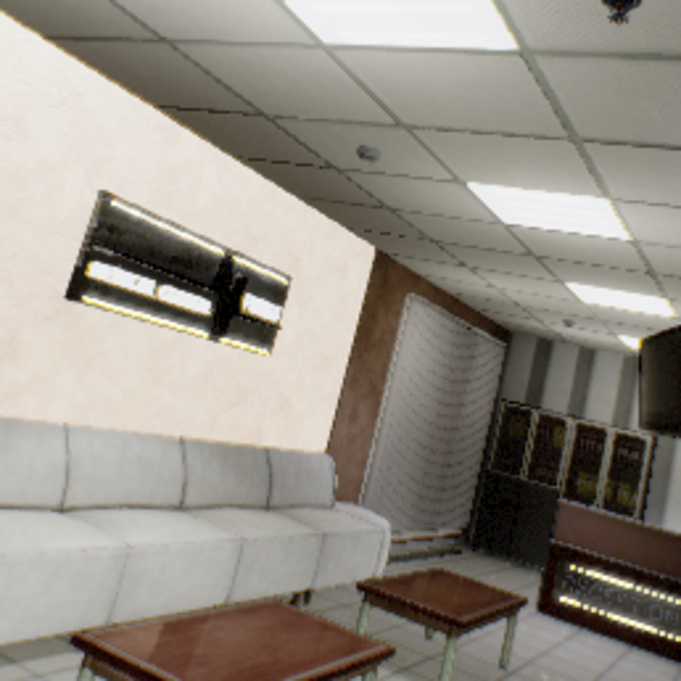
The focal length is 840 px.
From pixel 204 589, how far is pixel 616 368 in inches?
338

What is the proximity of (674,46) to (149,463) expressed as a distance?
14.9 feet

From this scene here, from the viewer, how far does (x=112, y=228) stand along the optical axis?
18.5ft

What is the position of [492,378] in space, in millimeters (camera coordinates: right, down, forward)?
(2279, 484, 12790)

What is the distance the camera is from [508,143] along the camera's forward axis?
4608 millimetres

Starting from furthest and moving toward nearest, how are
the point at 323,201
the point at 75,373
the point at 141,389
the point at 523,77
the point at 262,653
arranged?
the point at 323,201 > the point at 141,389 > the point at 75,373 > the point at 262,653 > the point at 523,77

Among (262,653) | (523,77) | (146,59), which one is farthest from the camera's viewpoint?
(146,59)

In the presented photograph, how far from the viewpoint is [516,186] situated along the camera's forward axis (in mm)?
5393

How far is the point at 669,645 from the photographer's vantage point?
8.89m

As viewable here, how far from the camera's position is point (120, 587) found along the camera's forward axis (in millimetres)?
5184

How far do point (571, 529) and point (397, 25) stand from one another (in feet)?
23.7

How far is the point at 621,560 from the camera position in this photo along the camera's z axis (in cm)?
918

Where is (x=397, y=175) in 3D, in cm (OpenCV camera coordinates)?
(41, -120, 590)

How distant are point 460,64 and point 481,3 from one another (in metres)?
0.62

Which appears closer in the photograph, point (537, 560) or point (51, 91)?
point (51, 91)

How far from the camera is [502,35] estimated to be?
10.8 ft

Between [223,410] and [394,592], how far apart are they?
214 centimetres

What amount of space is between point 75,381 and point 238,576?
1.80 metres

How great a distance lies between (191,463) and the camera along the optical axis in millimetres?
6653

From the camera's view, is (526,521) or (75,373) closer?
(75,373)

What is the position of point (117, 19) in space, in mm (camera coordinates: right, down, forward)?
(-1159, -1680, 4213)

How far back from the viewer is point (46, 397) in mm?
5563

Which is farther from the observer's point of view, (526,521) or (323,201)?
(526,521)
